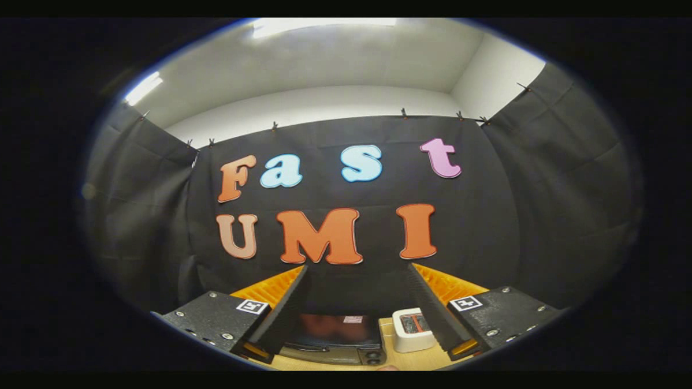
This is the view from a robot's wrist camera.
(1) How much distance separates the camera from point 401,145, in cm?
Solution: 89 cm
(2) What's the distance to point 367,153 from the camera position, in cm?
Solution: 89 cm
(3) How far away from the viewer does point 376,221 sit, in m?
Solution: 0.77 m
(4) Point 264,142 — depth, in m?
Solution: 0.99 m
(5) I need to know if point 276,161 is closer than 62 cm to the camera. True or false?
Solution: False
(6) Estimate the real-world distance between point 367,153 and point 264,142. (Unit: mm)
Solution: 597 mm
